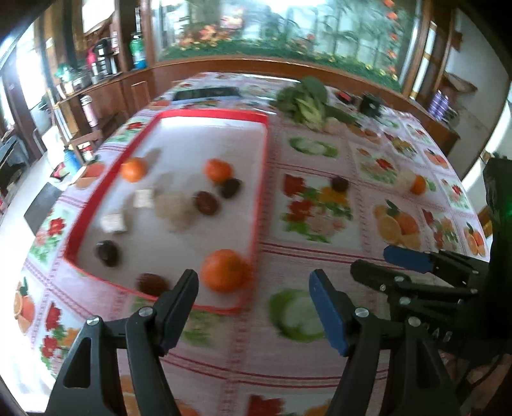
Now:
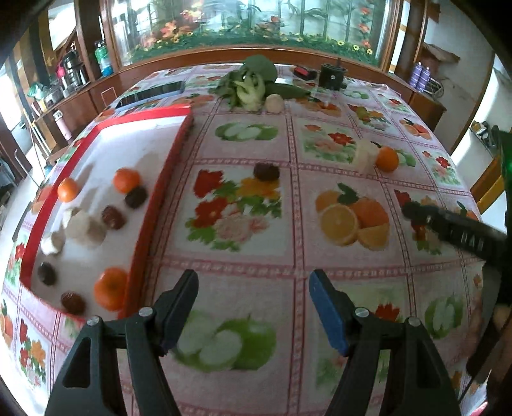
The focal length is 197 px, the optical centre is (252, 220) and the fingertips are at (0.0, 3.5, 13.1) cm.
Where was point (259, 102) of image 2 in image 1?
[320, 122]
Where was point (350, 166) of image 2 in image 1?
[392, 187]
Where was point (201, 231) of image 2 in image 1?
[295, 224]
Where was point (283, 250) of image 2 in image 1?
[357, 245]
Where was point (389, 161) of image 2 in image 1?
[420, 187]
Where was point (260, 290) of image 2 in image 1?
[346, 273]
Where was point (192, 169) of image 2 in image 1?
[276, 172]
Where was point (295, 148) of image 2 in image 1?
[354, 167]
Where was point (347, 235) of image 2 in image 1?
[394, 238]
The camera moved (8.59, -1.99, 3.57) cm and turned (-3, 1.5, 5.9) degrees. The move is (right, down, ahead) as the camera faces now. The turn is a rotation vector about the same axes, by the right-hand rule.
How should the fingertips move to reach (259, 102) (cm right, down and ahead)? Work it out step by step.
Same point in image 1: (320, 122)
Lens distortion: too large to triangulate
Estimated depth ≈ 26.0 cm
Right of the camera ≈ 1.0 cm
Down from the camera ≈ -17.9 cm
Offset = (right, down, depth) - fingertips = (1.0, -17.9, 26.0) - (0.0, 3.5, 13.1) = (1.0, -21.4, 12.9) cm
Is that point where the fingertips would close? no
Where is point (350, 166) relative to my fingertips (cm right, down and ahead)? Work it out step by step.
Same point in image 1: (392, 187)
Lens distortion: too large to triangulate
Estimated depth ≈ 21.9 cm
Right of the camera ≈ 12.2 cm
Down from the camera ≈ -6.7 cm
Offset = (right, down, depth) - fingertips = (12.2, -6.7, 21.9) - (0.0, 3.5, 13.1) = (12.2, -10.2, 8.8) cm
Is that point where the fingertips would close? no
